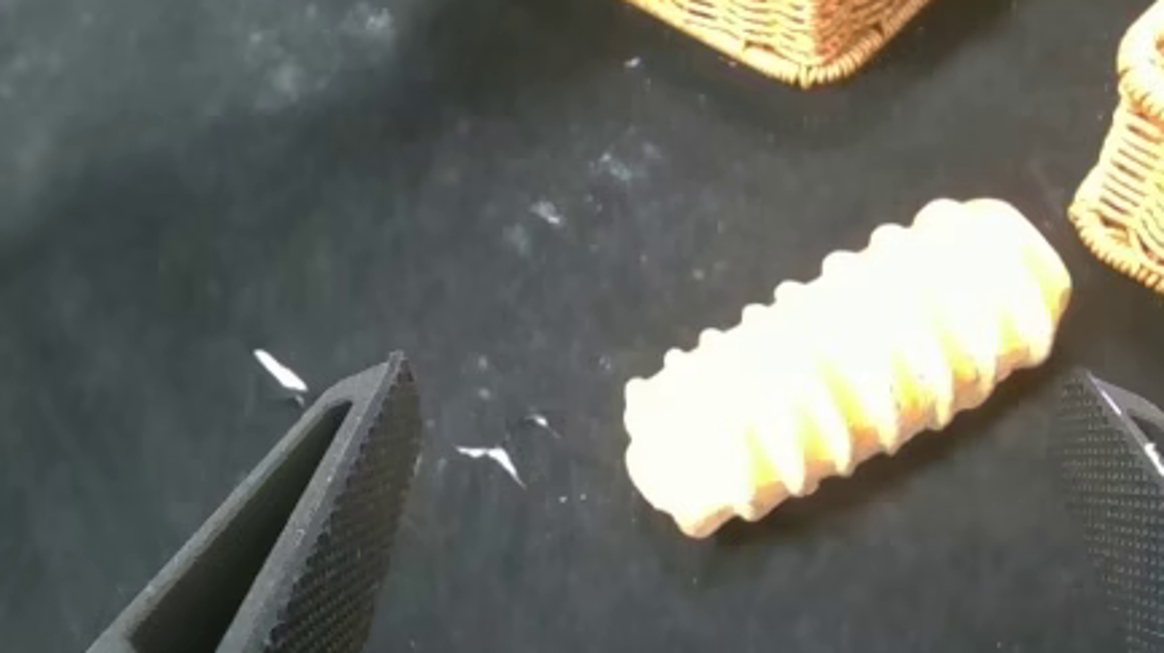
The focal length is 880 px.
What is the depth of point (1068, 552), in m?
0.251
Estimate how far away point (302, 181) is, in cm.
38.5
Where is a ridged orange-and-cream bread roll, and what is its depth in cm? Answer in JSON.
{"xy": [880, 345], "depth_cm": 25.6}
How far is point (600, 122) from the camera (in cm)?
36.6
